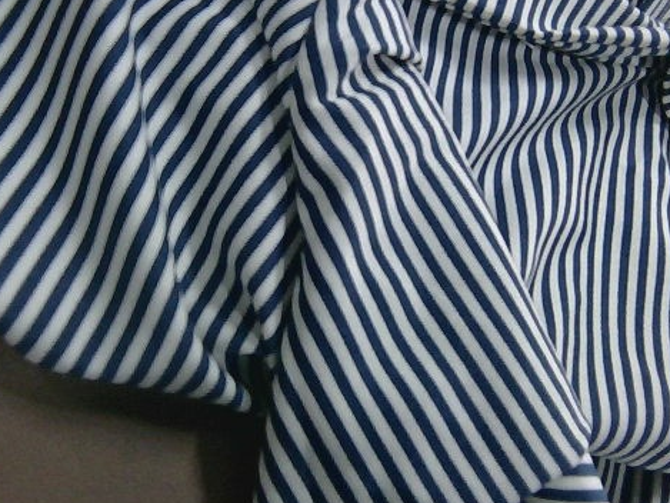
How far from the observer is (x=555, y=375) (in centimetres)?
16.3

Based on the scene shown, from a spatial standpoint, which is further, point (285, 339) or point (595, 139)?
point (595, 139)

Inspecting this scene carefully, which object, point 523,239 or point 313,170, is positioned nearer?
point 313,170

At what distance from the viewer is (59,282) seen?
14.8 centimetres

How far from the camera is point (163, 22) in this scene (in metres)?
0.166

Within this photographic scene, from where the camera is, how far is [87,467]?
0.155 metres

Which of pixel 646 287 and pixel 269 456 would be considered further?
pixel 646 287

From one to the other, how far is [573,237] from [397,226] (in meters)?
0.090

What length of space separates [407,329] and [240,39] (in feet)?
0.281

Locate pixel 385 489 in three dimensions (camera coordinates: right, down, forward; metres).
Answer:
(0.011, 0.054, 0.155)

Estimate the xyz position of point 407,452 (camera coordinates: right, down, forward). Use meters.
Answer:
(0.017, 0.046, 0.156)

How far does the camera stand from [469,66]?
0.224 meters

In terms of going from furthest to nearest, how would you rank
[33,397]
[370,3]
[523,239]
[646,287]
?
[646,287] → [523,239] → [370,3] → [33,397]

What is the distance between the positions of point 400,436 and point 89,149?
98 millimetres

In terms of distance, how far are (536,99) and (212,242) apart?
12.8 cm

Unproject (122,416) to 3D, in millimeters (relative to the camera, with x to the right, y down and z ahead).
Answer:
(-52, 40, 161)

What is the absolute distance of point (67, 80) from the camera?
0.498ft

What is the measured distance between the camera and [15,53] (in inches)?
6.06

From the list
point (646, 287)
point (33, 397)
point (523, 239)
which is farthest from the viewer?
point (646, 287)

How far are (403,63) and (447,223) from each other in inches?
1.81

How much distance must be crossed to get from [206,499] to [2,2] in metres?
0.133

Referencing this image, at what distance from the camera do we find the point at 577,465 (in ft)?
0.519

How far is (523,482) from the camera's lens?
0.158 meters
